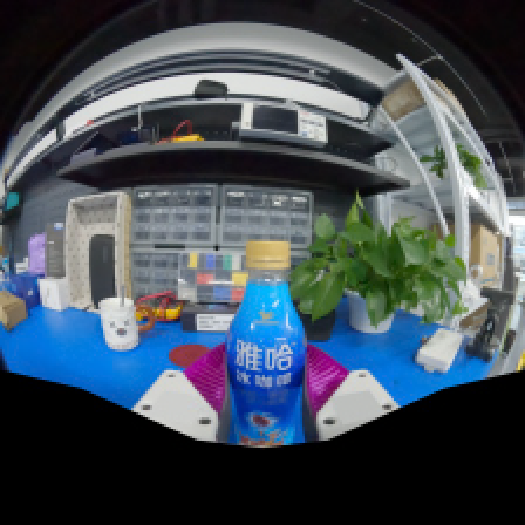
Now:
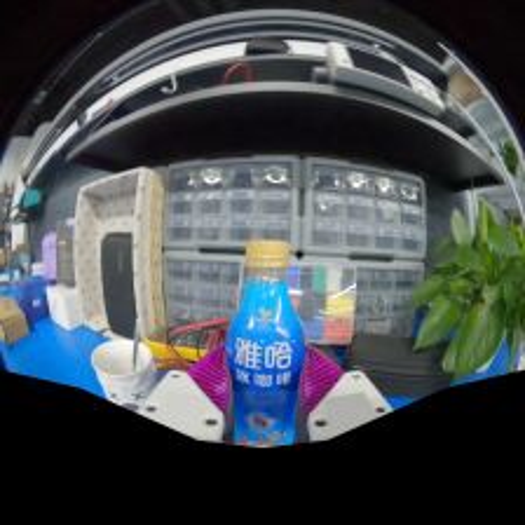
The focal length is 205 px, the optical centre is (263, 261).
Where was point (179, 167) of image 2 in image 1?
[141, 189]
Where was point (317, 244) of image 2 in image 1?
[227, 241]
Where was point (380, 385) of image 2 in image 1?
hidden
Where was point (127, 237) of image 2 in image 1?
[111, 238]
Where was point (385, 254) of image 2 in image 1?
hidden
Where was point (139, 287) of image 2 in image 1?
[118, 271]
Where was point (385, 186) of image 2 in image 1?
[278, 200]
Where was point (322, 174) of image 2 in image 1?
[232, 195]
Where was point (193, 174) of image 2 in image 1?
[151, 195]
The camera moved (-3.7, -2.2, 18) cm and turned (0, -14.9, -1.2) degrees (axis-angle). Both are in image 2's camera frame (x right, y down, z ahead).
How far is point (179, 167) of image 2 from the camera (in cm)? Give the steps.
Match in image 1: (141, 189)
Lens distortion: too large to triangulate
Depth ≈ 30.4 cm
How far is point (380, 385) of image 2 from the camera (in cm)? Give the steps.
Match in image 1: hidden, so can't triangulate
Depth ≈ 16.9 cm
